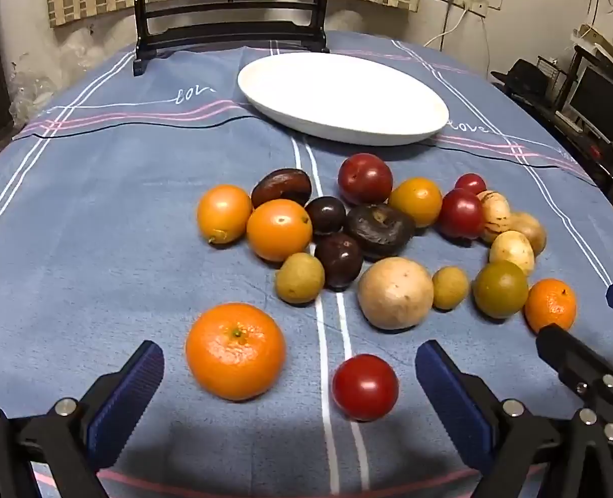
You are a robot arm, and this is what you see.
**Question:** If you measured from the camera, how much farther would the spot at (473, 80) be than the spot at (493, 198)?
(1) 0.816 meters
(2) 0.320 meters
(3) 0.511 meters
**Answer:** (2)

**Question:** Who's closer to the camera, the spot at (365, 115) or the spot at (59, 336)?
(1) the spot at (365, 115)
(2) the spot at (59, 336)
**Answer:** (2)

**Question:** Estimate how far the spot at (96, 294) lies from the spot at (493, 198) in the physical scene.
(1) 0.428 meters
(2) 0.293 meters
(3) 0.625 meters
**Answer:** (2)

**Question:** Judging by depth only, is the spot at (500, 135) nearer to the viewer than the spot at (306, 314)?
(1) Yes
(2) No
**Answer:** (2)

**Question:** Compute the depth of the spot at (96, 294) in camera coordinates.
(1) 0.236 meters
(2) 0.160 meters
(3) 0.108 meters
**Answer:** (2)

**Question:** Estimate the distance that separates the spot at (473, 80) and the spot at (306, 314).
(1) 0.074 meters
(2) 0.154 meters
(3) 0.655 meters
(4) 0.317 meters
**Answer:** (3)

